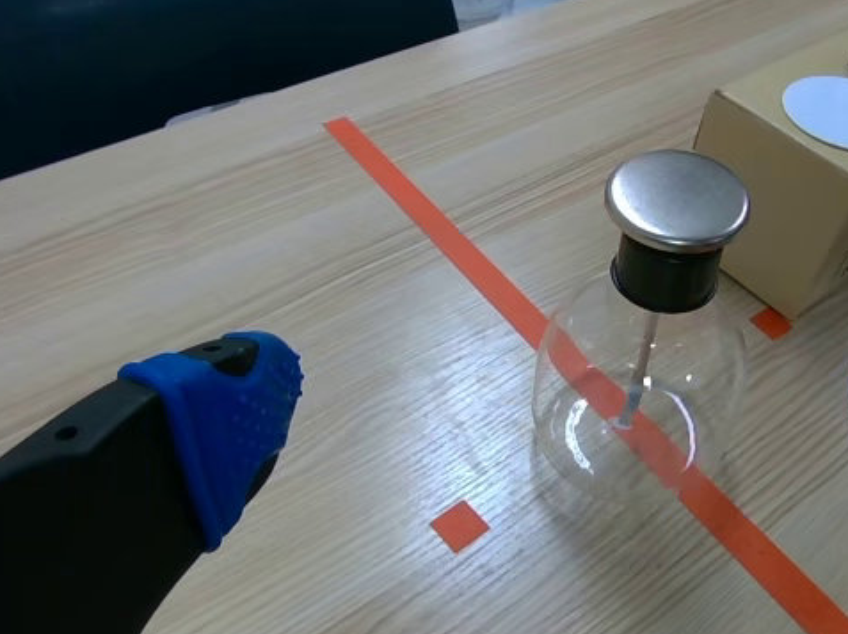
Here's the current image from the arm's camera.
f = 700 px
1. Would the metal cap at x=676, y=203 need to be nudged right or left to be horizontally centred in the image?
Left
2. What camera-frame translation would place the metal cap at x=676, y=203 exactly where the flask at x=640, y=363 is (left/right, up/down, forward/back)? Roughly is fine.
Left: 6mm; down: 55mm; forward: 37mm
3. Is the metal cap at x=676, y=203 thinner than 19mm across?
No
